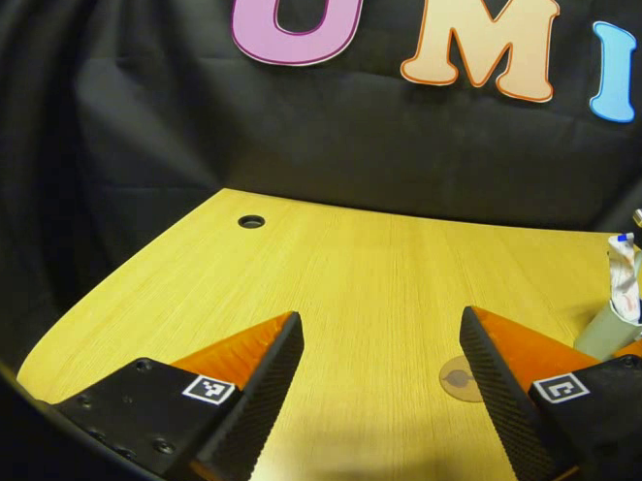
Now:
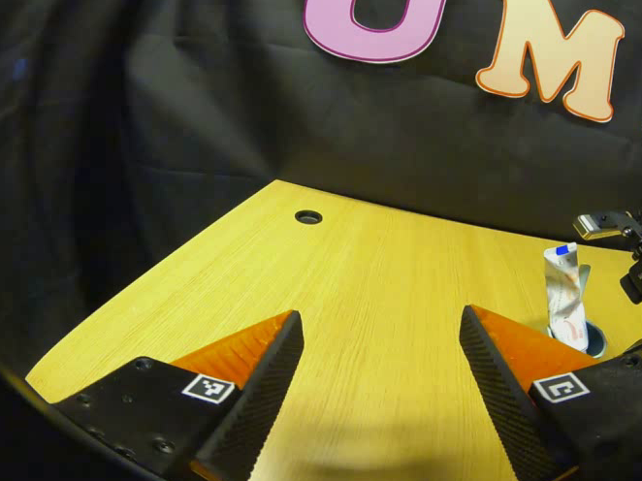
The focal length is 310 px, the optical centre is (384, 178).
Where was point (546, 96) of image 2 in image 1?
[477, 81]
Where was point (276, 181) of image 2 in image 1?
[224, 190]
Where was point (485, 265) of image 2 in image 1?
[429, 256]
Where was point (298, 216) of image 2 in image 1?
[241, 222]
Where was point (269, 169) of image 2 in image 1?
[215, 178]
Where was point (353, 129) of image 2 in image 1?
[287, 132]
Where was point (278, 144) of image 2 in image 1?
[221, 153]
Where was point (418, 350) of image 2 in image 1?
[353, 345]
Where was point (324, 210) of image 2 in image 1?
[267, 214]
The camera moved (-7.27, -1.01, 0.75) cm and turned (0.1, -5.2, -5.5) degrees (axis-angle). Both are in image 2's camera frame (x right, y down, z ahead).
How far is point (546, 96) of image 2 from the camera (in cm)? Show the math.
Match in image 1: (477, 81)
Lens distortion: too large to triangulate
Estimated depth ≈ 57.7 cm
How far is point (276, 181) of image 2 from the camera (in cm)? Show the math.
Match in image 1: (224, 190)
Lens distortion: too large to triangulate
Estimated depth ≈ 72.9 cm
